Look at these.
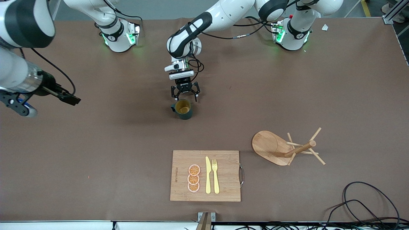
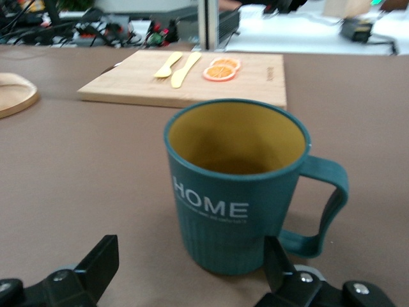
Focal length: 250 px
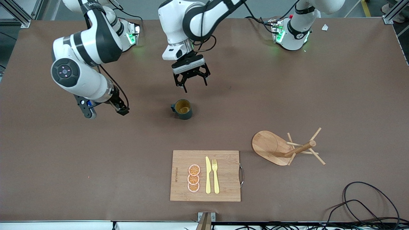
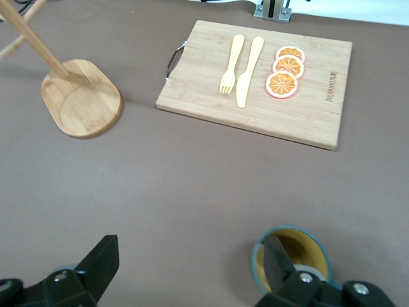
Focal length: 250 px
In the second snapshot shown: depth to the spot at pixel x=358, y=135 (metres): 0.303
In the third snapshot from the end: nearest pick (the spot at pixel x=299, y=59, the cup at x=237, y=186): cup at x=237, y=186
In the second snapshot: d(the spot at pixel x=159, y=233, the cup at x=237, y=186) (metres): 0.112
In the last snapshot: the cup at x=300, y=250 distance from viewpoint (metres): 0.297
